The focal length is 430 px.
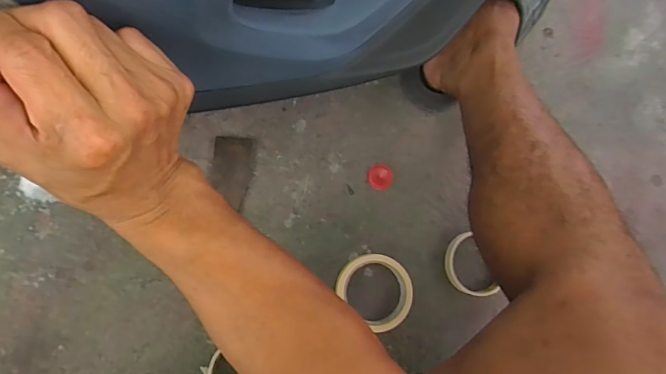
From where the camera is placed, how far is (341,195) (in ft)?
1.934

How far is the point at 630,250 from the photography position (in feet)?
1.163

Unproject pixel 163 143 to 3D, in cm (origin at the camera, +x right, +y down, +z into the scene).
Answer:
(-9.6, -2.4, 24.5)

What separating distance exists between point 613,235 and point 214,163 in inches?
17.56

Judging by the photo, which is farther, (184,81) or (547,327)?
(547,327)

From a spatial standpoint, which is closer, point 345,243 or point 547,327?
point 547,327

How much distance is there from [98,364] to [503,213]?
0.500 meters

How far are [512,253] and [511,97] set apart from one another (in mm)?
184

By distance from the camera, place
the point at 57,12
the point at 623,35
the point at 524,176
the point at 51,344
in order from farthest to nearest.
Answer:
the point at 623,35 > the point at 51,344 > the point at 524,176 > the point at 57,12

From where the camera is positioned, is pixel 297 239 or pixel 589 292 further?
pixel 297 239

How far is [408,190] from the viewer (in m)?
0.600

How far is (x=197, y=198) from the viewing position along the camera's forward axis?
0.275 m

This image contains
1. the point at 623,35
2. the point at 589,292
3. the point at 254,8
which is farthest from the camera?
the point at 623,35

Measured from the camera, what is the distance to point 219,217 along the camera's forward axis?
278 millimetres

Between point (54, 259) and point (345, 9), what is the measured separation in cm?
45.7

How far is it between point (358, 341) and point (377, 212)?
317 millimetres

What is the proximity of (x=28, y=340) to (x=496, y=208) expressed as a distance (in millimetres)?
557

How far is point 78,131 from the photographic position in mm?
189

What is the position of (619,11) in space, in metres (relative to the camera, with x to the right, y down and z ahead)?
(0.446, -0.274, 0.675)

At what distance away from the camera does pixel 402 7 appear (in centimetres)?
38.4

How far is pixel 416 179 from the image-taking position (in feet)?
1.994

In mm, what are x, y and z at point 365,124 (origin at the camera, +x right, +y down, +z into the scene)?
(45, -88, 607)

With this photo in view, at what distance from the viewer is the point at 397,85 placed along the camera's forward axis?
61.6 centimetres
